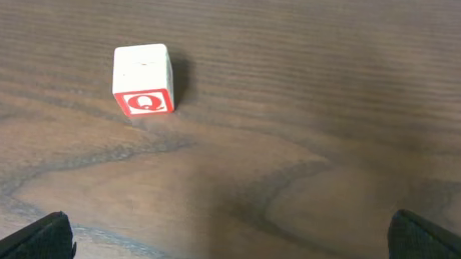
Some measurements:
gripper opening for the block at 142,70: 3.1 centimetres
